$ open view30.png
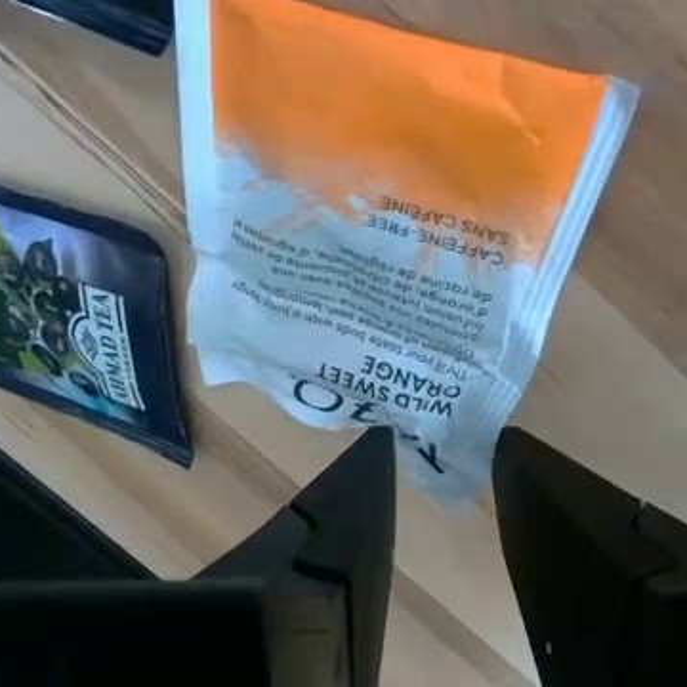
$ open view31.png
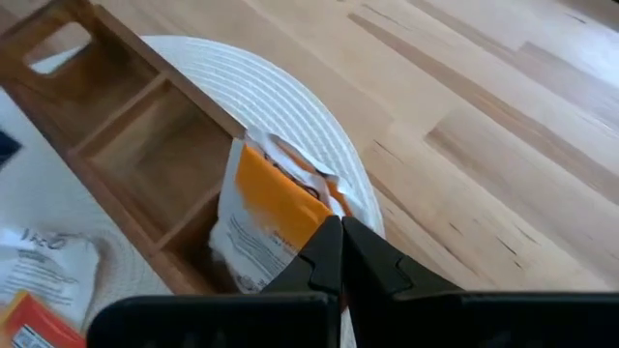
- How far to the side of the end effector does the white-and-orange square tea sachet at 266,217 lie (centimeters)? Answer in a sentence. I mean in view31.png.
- For the fingers to line up with the white-and-orange square tea sachet at 266,217, the hand should shift 3.1 centimeters left.
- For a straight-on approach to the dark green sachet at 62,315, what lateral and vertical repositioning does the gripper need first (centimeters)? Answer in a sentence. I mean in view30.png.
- The horizontal and vertical correction to target the dark green sachet at 62,315 is 8.5 centimeters left and 1.4 centimeters up.
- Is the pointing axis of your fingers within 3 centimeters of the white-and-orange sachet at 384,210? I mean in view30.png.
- No
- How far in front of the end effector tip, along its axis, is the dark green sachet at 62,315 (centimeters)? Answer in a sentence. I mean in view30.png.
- Counting only the direction the gripper points, the dark green sachet at 62,315 is ahead of the jaw tips by 3.5 centimeters.
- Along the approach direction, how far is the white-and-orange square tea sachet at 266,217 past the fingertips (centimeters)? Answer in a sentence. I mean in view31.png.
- Depth-wise, along the approach, the white-and-orange square tea sachet at 266,217 lies in front of the fingers by 2.0 centimeters.
